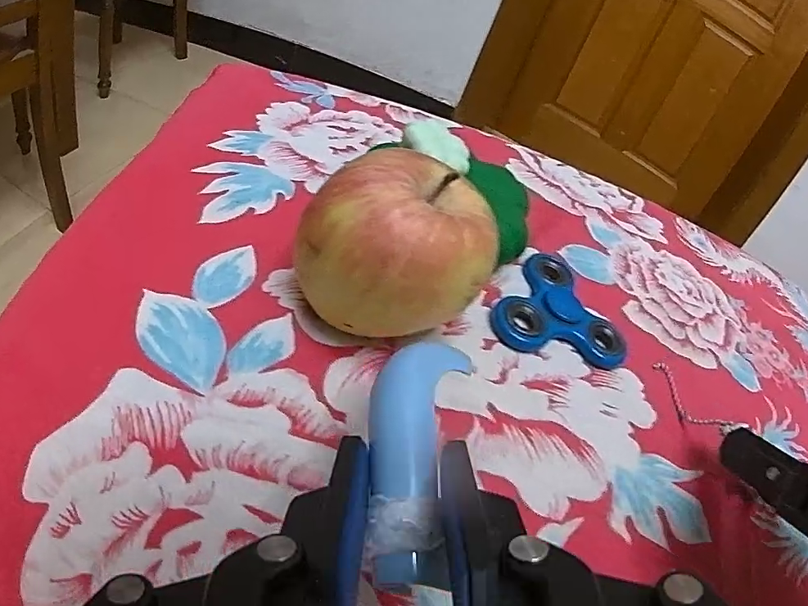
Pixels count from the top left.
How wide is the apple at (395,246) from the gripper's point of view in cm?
The apple at (395,246) is approximately 6.4 cm in width.
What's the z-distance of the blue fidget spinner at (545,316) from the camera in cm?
The blue fidget spinner at (545,316) lies at roughly 22.8 cm from the camera.
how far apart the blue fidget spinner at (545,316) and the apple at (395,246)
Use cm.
The apple at (395,246) lies at a distance from the blue fidget spinner at (545,316) of about 10.2 cm.
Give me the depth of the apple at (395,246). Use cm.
The range from the camera to the apple at (395,246) is 15.4 cm.
